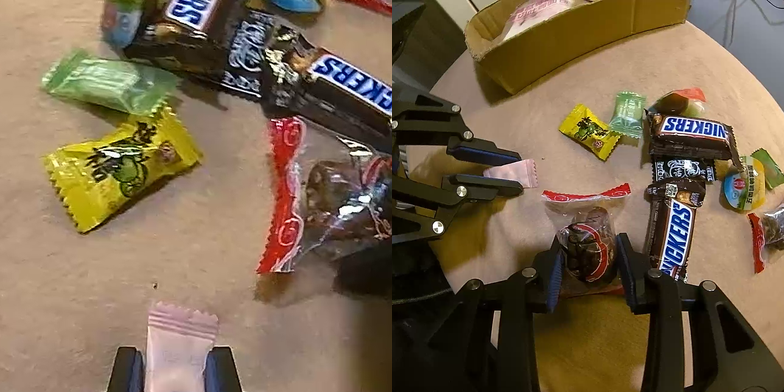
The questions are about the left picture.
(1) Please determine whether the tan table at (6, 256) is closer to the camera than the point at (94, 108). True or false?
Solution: True
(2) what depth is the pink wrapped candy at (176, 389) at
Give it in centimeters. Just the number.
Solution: 10.9
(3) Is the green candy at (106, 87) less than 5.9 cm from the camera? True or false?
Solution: False
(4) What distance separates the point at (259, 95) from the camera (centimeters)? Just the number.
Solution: 15.7
